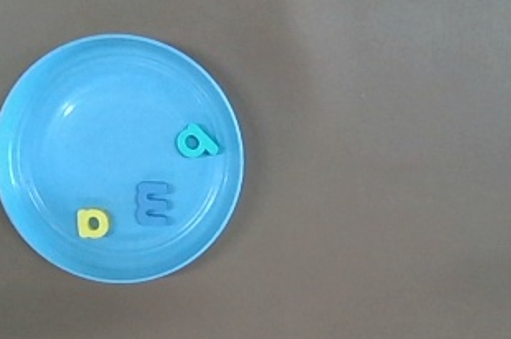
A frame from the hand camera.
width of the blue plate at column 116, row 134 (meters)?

Probably around 0.197 meters.

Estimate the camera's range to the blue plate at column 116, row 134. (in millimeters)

Depth: 518 millimeters.

